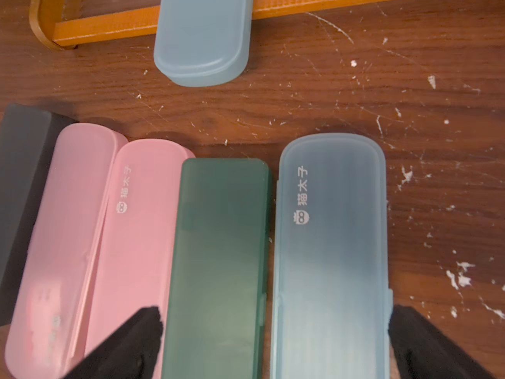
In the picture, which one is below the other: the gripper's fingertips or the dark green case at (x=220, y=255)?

the gripper's fingertips

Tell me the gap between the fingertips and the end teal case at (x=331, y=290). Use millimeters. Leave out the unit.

90

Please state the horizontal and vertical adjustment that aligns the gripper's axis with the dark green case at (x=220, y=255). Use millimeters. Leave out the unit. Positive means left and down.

[32, 46]

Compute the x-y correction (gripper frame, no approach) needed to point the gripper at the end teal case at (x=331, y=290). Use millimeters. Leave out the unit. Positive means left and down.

[-44, 52]

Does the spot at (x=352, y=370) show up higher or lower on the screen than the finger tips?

lower

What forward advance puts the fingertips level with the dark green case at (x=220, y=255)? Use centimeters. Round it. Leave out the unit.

8

